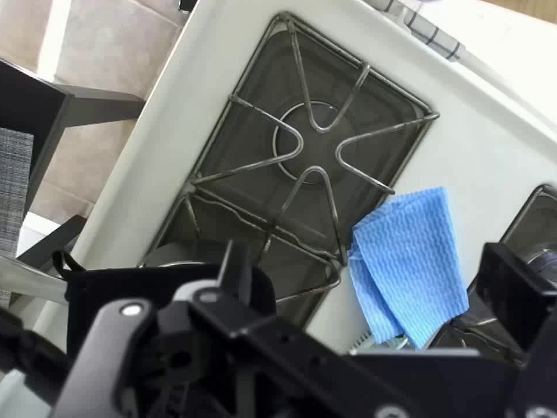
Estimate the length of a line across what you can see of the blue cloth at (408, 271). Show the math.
Physical span ≈ 13.8 cm
Endpoints: (353, 283), (458, 261)
Apparent span = √((458 - 353)² + (283 - 261)²) = 107 px
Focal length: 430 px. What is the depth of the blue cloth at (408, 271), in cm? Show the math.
Depth = focal length · physical span / apparent span = 430 · 13.8 / 107 = 55.5 cm
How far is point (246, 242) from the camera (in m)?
0.52
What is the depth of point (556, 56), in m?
1.46
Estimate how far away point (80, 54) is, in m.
1.30
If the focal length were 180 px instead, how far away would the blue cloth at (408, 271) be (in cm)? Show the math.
Depth = focal length · physical span / apparent span = 180 · 13.8 / 107 = 23.2 cm
